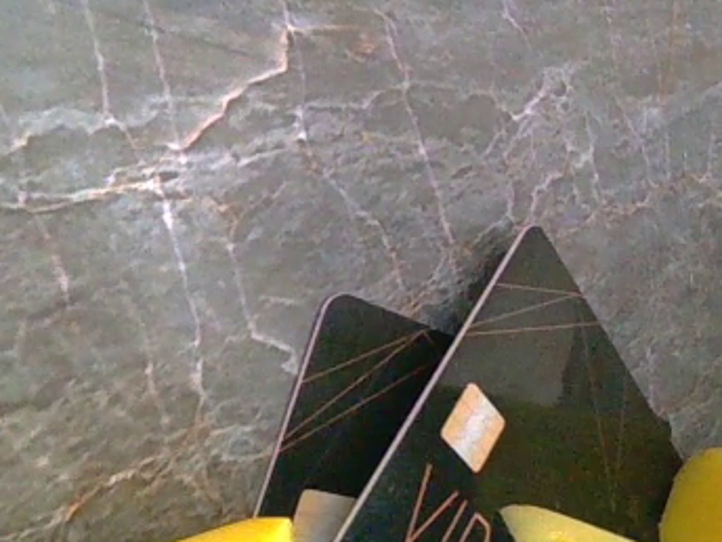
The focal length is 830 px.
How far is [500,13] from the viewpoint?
0.112 m

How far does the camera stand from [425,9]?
0.341ft

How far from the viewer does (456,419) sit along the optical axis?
10.8 cm

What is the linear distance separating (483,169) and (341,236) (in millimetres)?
26

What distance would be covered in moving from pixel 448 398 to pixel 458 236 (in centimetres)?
2.2

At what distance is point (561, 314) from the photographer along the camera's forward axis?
0.121 m

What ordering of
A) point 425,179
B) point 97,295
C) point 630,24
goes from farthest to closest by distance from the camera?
point 630,24, point 425,179, point 97,295

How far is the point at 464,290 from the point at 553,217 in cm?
2.1

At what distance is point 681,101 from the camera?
0.469ft

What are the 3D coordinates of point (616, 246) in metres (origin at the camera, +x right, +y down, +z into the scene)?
(0.042, -0.004, 0.135)

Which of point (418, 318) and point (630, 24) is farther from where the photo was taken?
point (630, 24)

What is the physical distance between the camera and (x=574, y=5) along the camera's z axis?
122 millimetres

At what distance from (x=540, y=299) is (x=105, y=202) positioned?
0.063 meters

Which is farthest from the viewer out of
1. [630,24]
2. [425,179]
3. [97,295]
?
[630,24]

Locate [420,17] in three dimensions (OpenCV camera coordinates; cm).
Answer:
(0.8, -3.2, 10.3)

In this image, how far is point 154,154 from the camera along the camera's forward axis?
0.083 meters

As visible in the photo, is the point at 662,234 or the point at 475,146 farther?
the point at 662,234

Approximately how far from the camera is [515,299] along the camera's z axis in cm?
11.3

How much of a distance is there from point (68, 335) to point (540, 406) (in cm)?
6.9

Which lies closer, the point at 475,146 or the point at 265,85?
the point at 265,85

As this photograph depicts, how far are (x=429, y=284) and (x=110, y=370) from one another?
0.044 metres

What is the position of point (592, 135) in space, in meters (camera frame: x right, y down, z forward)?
(0.036, -0.021, 0.128)

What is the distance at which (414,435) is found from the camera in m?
0.104
